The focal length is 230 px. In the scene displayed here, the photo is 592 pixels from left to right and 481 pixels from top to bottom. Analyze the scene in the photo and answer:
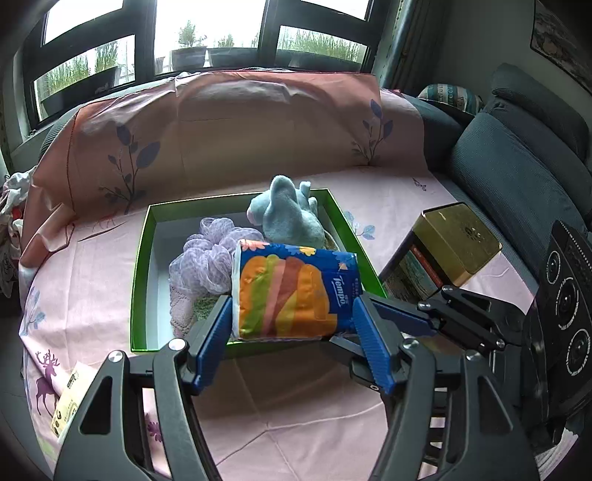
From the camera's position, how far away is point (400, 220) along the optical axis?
0.437 m

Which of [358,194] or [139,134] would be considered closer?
[139,134]

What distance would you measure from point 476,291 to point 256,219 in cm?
43.3

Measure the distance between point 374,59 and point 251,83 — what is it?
1.153 metres

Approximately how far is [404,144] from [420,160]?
114mm

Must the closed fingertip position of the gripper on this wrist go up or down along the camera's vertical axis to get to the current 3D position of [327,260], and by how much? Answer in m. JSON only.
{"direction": "up", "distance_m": 0.025}

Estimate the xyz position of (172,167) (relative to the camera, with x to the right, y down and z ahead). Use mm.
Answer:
(-253, -151, 393)

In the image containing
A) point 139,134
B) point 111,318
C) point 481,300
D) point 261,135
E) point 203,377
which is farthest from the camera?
point 261,135

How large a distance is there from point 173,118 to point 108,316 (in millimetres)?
364

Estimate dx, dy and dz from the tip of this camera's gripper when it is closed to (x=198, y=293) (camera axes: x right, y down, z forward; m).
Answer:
(-0.100, 0.018, 0.082)

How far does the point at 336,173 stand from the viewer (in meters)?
0.518

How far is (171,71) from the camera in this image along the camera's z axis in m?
0.747

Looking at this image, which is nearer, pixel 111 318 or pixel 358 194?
pixel 111 318

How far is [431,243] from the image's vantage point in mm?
217

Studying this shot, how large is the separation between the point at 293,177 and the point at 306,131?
118mm

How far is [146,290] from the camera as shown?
0.738ft

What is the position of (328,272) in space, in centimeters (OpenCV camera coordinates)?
(1.7, 1.7, 12.3)

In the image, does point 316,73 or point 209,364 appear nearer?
point 209,364

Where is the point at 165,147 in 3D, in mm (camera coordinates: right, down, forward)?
(-257, -187, 364)

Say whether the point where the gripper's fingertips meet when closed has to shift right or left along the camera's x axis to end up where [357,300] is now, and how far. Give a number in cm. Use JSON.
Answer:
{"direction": "right", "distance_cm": 3.1}

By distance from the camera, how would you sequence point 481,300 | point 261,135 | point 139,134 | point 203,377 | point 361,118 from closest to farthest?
point 203,377, point 481,300, point 139,134, point 261,135, point 361,118

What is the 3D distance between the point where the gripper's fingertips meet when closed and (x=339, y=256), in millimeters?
36

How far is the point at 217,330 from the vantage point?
0.287 feet

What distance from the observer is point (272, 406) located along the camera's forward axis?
20.1cm

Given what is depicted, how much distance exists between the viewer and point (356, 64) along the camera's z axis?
1088 millimetres

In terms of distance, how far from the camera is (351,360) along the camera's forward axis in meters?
0.103
